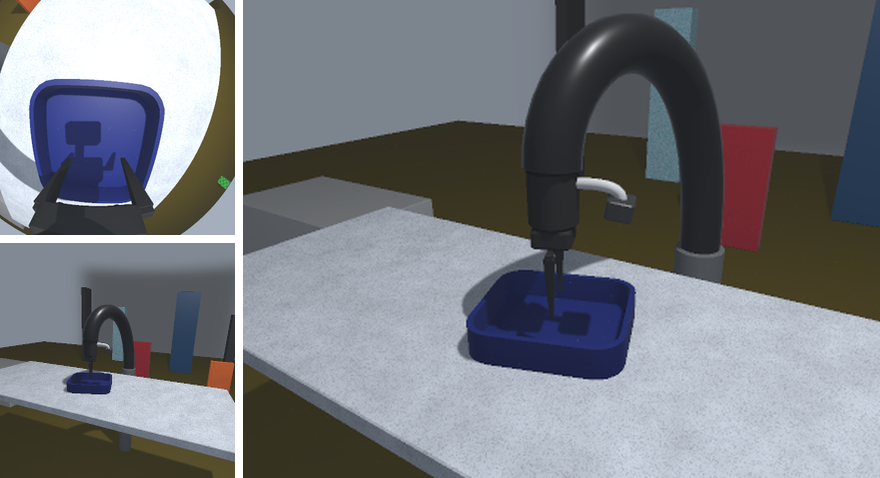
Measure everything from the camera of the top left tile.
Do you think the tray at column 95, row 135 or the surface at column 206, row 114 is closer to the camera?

The tray at column 95, row 135.

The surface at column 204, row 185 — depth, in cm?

The camera is 123.7cm from the surface at column 204, row 185.

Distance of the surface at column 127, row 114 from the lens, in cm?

Approximately 18.0cm.

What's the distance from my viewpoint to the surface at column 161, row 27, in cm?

It's about 16.4cm away.

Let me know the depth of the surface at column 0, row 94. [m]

Somewhere near 0.135m.

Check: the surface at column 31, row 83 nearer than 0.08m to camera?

No.

